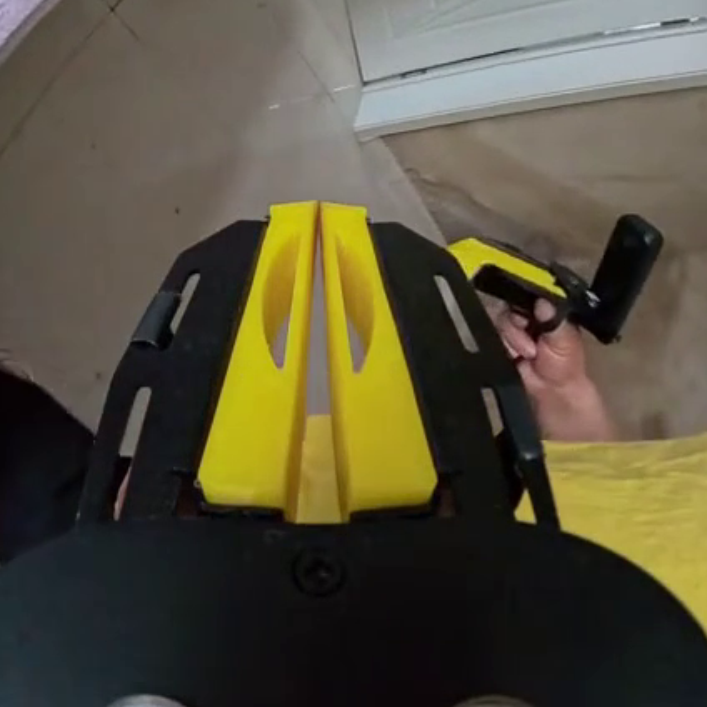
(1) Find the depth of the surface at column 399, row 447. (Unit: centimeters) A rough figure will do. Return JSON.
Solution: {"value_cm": 8}
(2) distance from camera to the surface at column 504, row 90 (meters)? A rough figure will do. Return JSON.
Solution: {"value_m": 1.98}
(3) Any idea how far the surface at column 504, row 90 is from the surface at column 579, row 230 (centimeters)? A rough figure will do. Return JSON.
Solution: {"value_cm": 122}
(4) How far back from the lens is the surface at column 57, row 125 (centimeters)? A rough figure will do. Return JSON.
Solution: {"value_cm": 99}
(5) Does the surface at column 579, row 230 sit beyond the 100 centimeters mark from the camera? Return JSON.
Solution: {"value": true}
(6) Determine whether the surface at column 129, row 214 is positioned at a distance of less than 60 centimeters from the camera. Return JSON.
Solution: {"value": false}
